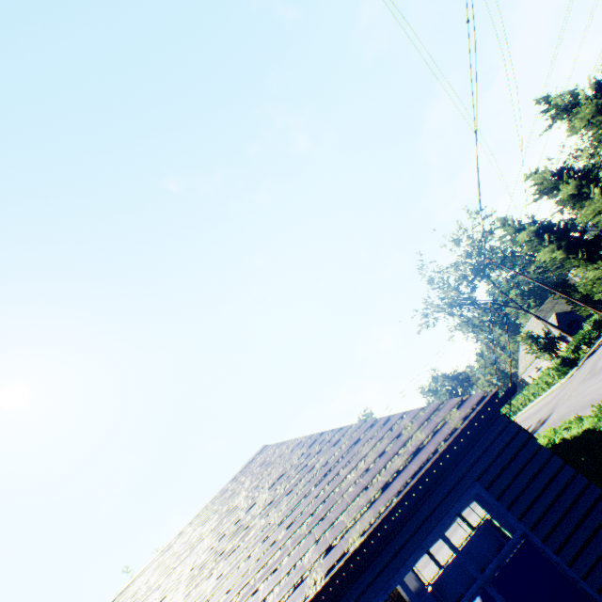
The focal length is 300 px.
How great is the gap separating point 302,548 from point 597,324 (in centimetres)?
4656

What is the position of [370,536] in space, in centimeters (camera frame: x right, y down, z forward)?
(111, 377, 481)

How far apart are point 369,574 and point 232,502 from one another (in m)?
6.03

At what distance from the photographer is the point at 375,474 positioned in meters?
5.73

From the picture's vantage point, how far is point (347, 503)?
5680 mm

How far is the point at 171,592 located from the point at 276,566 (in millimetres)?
4421

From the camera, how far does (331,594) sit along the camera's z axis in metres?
4.46

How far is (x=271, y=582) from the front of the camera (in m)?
5.52

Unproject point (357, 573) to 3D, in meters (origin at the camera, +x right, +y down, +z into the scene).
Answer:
(0.91, 4.35, 4.81)

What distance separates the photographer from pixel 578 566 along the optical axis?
4094 millimetres

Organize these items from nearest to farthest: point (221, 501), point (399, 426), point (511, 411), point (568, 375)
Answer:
point (399, 426) → point (221, 501) → point (568, 375) → point (511, 411)

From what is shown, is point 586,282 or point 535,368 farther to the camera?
point 535,368

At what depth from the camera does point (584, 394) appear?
20312mm

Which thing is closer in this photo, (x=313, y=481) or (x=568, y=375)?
(x=313, y=481)

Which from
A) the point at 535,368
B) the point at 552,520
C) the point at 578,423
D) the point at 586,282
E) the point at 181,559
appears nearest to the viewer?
the point at 552,520

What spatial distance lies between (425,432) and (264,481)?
561 centimetres

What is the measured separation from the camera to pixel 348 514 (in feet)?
17.9

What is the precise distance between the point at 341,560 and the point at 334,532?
0.57 meters

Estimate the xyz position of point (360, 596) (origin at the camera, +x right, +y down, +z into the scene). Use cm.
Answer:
(93, 458, 466)

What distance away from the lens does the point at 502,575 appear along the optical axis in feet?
34.1

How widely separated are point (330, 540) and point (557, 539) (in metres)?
3.38

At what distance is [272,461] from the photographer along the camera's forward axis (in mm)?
9711

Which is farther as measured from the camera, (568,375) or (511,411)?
(511,411)
